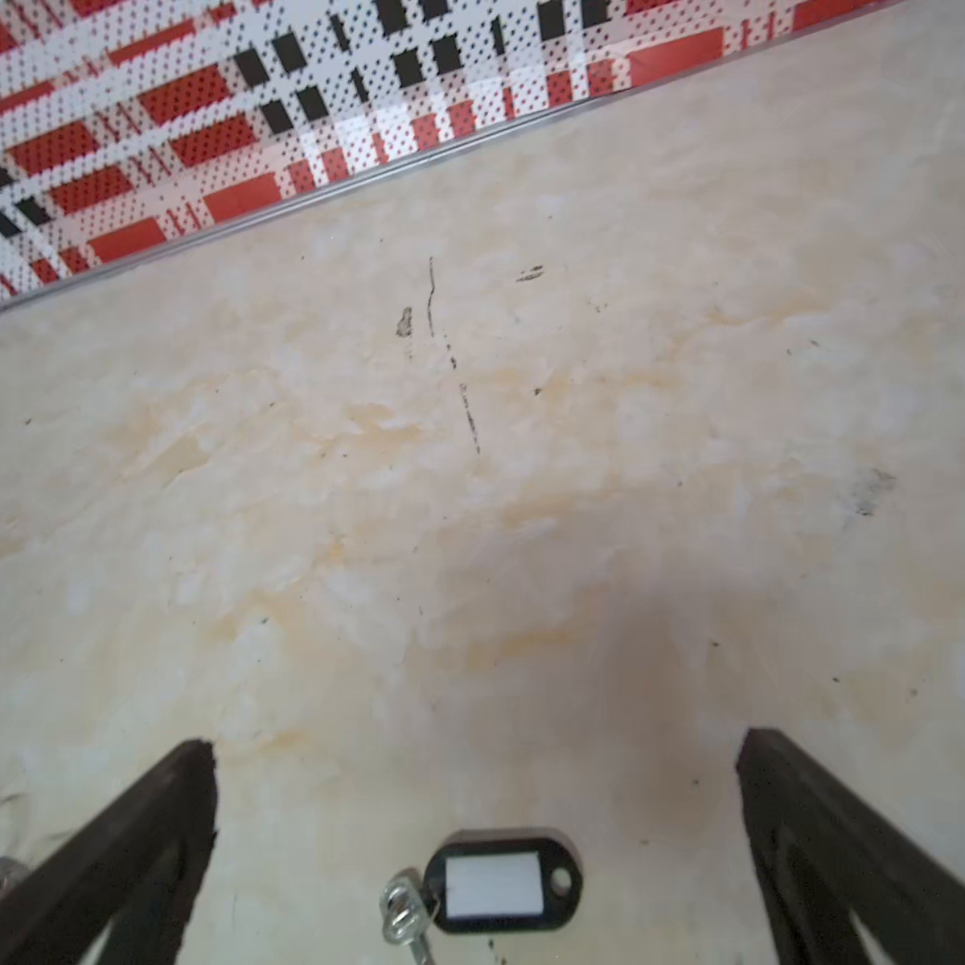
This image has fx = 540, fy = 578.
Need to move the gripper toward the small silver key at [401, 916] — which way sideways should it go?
left

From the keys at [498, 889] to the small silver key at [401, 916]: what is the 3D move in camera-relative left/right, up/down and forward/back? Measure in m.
0.030 metres to the left / 0.011 metres down / 0.004 metres forward

